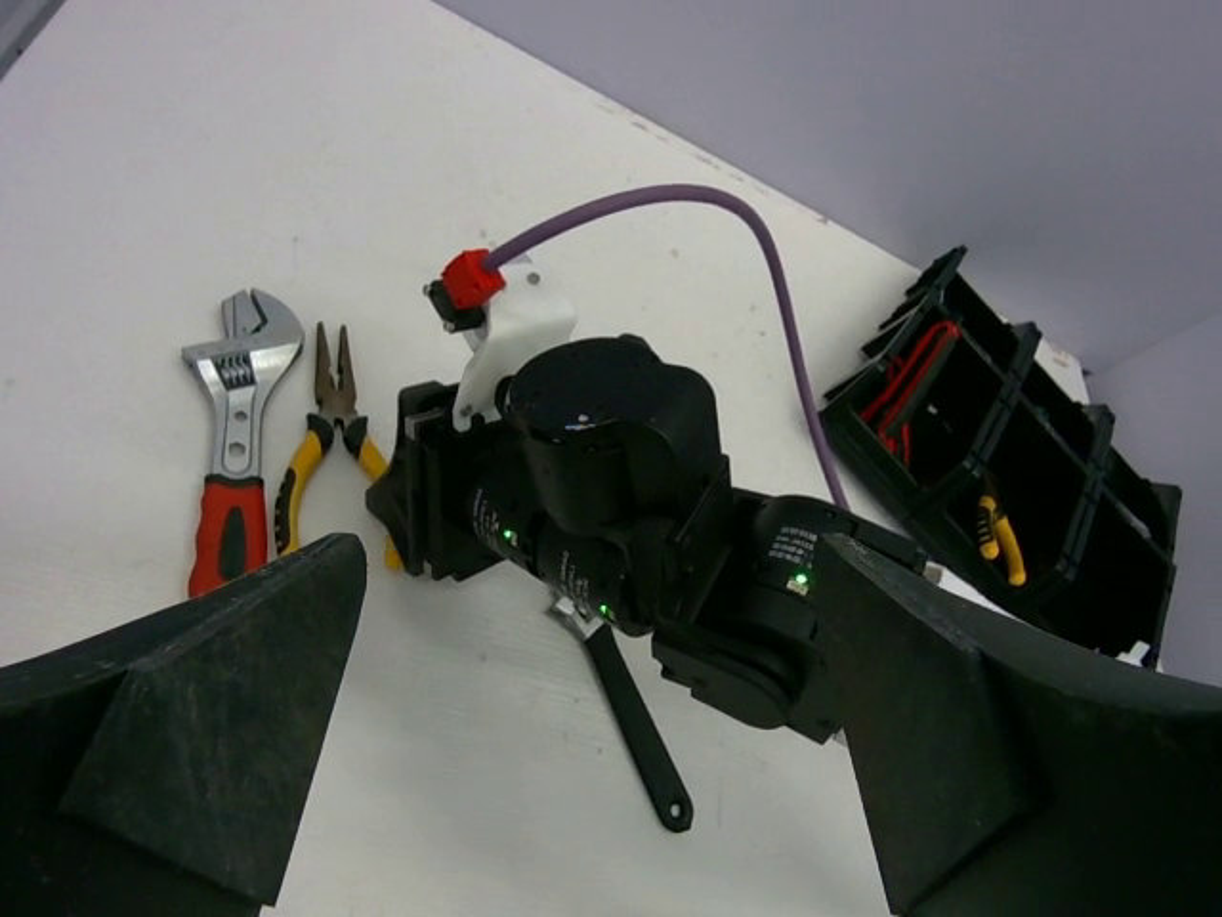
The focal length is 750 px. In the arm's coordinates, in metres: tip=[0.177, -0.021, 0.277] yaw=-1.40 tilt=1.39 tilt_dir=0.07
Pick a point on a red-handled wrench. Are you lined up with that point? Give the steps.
Red-handled wrench: pixel (239, 367)
Where the gripper would land if lowered vertically: (343, 735)
Offset right in the image: about -0.091 m
Offset up in the image: about 0.192 m
Image right, in the arm's axes = (cos(yaw), sin(yaw)) = (cos(-1.40), sin(-1.40)) = (0.170, -0.985)
Image up, in the arm's axes = (-sin(yaw), cos(yaw)) = (0.985, 0.170)
Move = offset right * image right + offset up * image up = -0.091 * (0.170, -0.985) + 0.192 * (0.985, 0.170) = (0.174, 0.122) m
New position = tip + move = (0.177, -0.021) + (0.174, 0.122) = (0.351, 0.101) m
Distance to move = sqrt(0.174^2 + 0.122^2) = 0.213 m
Lined up (within 0.02 m)? 0.213 >= 0.02, so no
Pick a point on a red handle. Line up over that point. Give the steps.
Red handle: pixel (231, 539)
Where the gripper would land if lowered vertically: (343, 735)
Offset right in the image: about -0.073 m
Offset up in the image: about 0.090 m
Image right, in the arm's axes = (cos(yaw), sin(yaw)) = (cos(-1.40), sin(-1.40)) = (0.170, -0.985)
Image up, in the arm's axes = (-sin(yaw), cos(yaw)) = (0.985, 0.170)
Move = offset right * image right + offset up * image up = -0.073 * (0.170, -0.985) + 0.090 * (0.985, 0.170) = (0.076, 0.087) m
New position = tip + move = (0.177, -0.021) + (0.076, 0.087) = (0.253, 0.066) m
Distance to move = sqrt(0.076^2 + 0.087^2) = 0.116 m
Lined up to begin with (within 0.02 m)? 0.116 >= 0.02, so no
